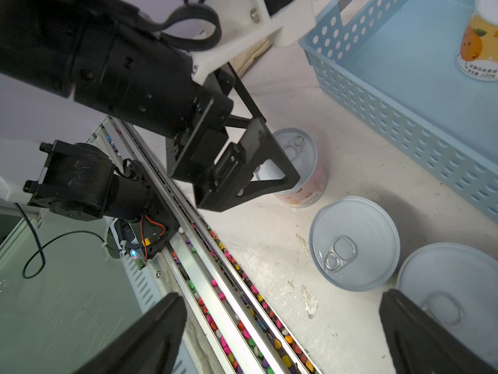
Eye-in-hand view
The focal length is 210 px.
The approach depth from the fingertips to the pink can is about 0.166 m.
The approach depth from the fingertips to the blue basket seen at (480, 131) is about 0.161 m.
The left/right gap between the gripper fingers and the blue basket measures 0.211 m to the right.
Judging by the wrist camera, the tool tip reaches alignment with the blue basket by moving up.
